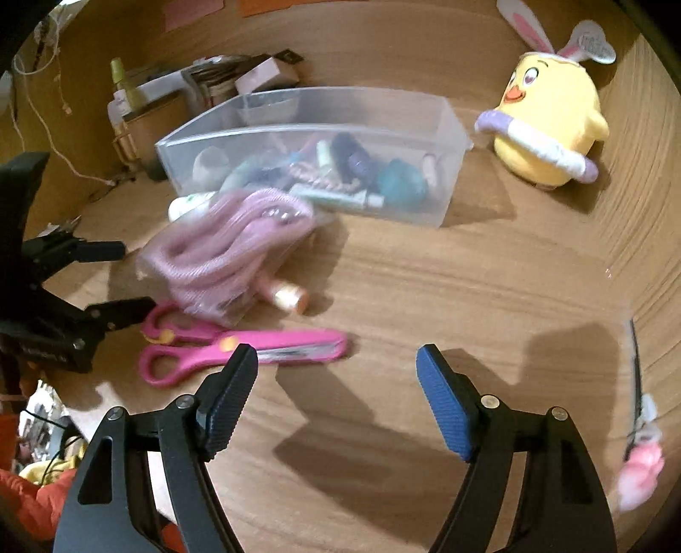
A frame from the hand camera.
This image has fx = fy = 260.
Operator: Which one's nearer, the tabletop at (426,276) or the spot at (505,327)? Format: JSON
Robot: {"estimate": "spot at (505,327)"}
Operator: Estimate the depth separation of the spot at (356,121) relative to the spot at (437,399). Answer in m. Format: JSON
Robot: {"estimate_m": 0.189}
Operator: Distance of the spot at (383,65) from the lens (m)? Format: JSON
Robot: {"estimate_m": 0.284}
Operator: I'd like the distance from the camera to the spot at (293,130). Answer in m. Format: JSON
Robot: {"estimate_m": 0.154}
Operator: How distant is the tabletop at (426,276) from the spot at (505,327) (m)? Format: JSON
Robot: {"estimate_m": 0.062}
Operator: Give me the range from the camera to the spot at (457,285). Answer in m. Format: JSON
Robot: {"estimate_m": 0.158}
Operator: Depth of the spot at (473,96) from the viewer (m)? Format: JSON
Robot: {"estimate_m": 0.277}
Operator: Find the distance between the spot at (383,65) and the spot at (457,285). Answer in m. Format: JSON
Robot: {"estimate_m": 0.345}
